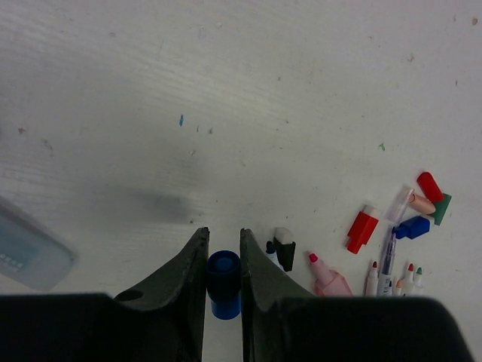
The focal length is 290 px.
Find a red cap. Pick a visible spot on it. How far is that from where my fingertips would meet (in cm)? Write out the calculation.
Where the fingertips would meet: at (229, 231), depth ≈ 14.8 cm
Red cap: at (362, 229), depth ≈ 23.6 cm
Ahead = object depth − fingertip depth = 23.6 − 14.8 = 8.8 cm
Right of the fingertips ≈ 10.2 cm
Down from the fingertips ≈ 1.3 cm
Total distance = √(ahead² + right² + down²) = √(8.8² + 10.2² + 1.3²) = 13.5 cm
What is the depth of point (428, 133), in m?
0.248
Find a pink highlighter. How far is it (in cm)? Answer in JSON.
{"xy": [330, 284], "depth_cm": 23.8}
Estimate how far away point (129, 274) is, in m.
0.182
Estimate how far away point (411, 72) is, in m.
0.223
